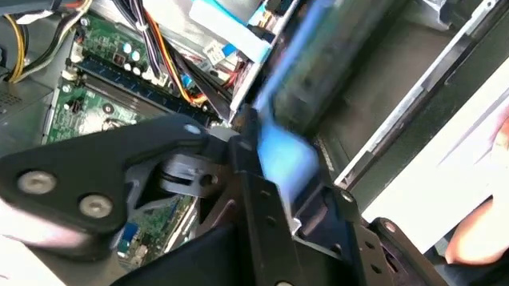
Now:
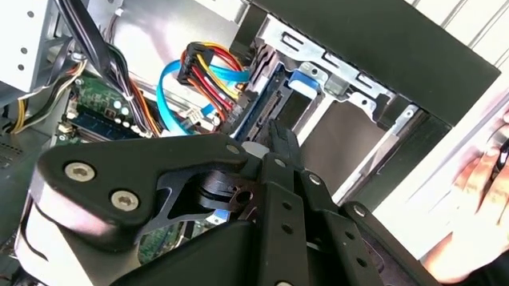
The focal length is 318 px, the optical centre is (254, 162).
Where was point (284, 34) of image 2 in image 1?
out of view
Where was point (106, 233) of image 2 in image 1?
on the gripper
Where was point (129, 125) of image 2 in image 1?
[139, 72]
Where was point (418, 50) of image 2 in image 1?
out of view
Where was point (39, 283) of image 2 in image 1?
hidden
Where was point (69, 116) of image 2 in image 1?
[74, 59]
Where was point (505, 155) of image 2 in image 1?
out of view
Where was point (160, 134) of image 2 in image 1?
[178, 77]
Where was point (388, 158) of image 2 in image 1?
[459, 63]
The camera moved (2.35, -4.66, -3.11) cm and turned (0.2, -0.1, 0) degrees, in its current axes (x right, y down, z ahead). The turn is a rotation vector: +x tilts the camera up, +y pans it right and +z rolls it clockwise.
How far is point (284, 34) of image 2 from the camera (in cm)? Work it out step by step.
Same point in image 1: out of view, so can't triangulate
Depth by eye ~ 15.8 cm
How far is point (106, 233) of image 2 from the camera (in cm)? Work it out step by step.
Same point in image 1: it moves with the camera, so can't triangulate
Depth by eye ~ 6.6 cm
